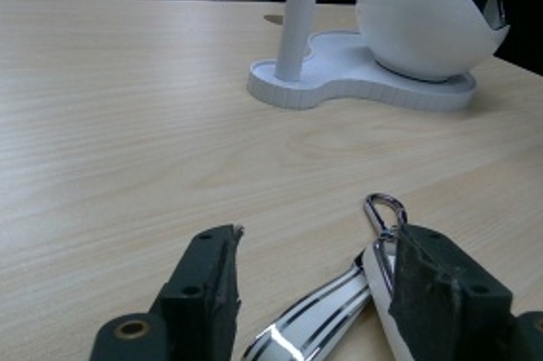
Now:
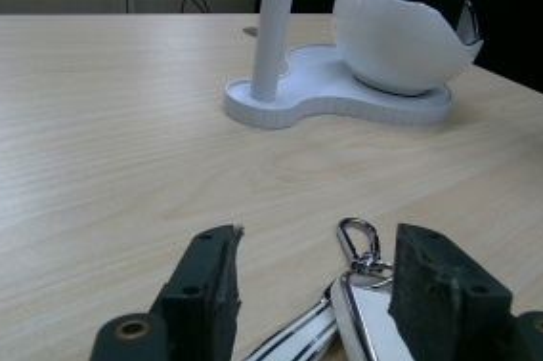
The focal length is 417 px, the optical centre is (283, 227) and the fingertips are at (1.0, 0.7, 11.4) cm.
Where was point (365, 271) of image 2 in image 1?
[395, 242]
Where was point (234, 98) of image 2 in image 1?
[259, 77]
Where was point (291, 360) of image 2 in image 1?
[323, 322]
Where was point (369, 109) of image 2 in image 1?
[393, 94]
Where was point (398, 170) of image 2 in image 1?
[423, 152]
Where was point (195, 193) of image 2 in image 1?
[223, 166]
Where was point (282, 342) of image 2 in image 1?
[313, 305]
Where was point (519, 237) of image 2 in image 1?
out of view
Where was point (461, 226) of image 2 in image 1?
[488, 206]
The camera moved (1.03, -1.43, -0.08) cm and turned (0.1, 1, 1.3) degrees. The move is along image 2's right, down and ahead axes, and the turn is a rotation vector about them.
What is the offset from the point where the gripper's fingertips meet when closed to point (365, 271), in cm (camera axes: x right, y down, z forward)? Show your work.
In image 1: (395, 242)
Lens distortion: small
Corrected for the turn = (395, 242) rotated by (-0.1, -1, -1.3) degrees = (388, 240)
Parallax in y = 240 − 271 = -31 px
Pixels from centre = 240 − 227 = 13 px
Depth = (focal length × move down − pixels from centre × move ahead) ÷ parallax = (417 × (-1.43) − 13 × (-0.08)) ÷ (-31) = (-596.31 − (-1.04)) ÷ (-31) = -595.27 ÷ (-31) = 19.2 cm
Right of the camera = (x − centre x) × depth ÷ focal length = (365 − 283) × 19.2 ÷ 417 = 3.8 cm
Down from the camera = (y − centre y) × depth ÷ focal length = (271 − 227) × 19.2 ÷ 417 = 2.0 cm
Offset = (right, down, depth) − fingertips = (3.8, 2.0, 19.2) − (1.0, 0.7, 11.4) = (2.8, 1.3, 7.8) cm
Between the fingers? no
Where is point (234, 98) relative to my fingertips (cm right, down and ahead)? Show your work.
In image 1: (259, 77)
Lens distortion: small
Corrected for the turn = (259, 77) rotated by (-0.1, -1, -1.3) degrees = (248, 78)
Parallax in y = 78 − 98 = -20 px
Pixels from centre = 78 − 227 = -149 px
Depth = (focal length × move down − pixels from centre × move ahead) ÷ parallax = (417 × (-1.43) − (-149) × (-0.08)) ÷ (-20) = (-596.31 − 11.92) ÷ (-20) = -608.23 ÷ (-20) = 30.4 cm
Right of the camera = (x − centre x) × depth ÷ focal length = (234 − 283) × 30.4 ÷ 417 = -3.6 cm
Down from the camera = (y − centre y) × depth ÷ focal length = (98 − 227) × 30.4 ÷ 417 = -9.4 cm
Offset = (right, down, depth) − fingertips = (-3.6, -9.4, 30.4) − (1.0, 0.7, 11.4) = (-4.6, -10.1, 19.0) cm
Between the fingers? no
